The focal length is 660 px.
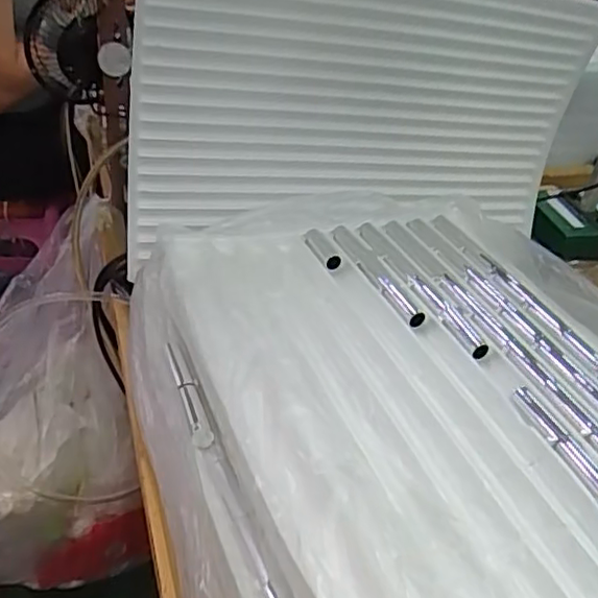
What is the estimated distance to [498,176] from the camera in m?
0.790

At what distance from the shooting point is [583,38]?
2.306 ft

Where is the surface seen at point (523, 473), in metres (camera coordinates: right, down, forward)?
(0.146, 0.113, 0.421)

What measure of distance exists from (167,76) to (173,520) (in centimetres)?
39.0

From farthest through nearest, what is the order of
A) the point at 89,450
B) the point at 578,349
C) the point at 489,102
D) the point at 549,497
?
the point at 89,450, the point at 489,102, the point at 578,349, the point at 549,497

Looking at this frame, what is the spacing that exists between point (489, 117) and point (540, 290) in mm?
244

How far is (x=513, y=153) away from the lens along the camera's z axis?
0.782m

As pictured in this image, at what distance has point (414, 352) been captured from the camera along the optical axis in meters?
0.512

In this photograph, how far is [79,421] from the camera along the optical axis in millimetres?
886

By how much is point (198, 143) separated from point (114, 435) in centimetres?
43.7

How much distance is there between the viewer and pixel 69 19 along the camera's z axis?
76.6 cm

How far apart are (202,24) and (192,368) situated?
0.305m

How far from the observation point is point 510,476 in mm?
419

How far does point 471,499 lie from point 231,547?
0.485 ft

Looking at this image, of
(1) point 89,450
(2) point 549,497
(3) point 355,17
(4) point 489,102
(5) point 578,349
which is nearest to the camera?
(2) point 549,497

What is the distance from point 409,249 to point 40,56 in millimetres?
484

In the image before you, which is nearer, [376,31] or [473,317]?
[473,317]

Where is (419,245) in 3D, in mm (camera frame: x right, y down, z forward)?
(116, -51, 630)

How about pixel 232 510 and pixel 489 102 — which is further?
pixel 489 102

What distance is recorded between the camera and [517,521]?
0.387 m

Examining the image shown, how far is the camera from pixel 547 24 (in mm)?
685

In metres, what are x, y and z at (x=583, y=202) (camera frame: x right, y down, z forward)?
(0.383, -0.129, 0.876)
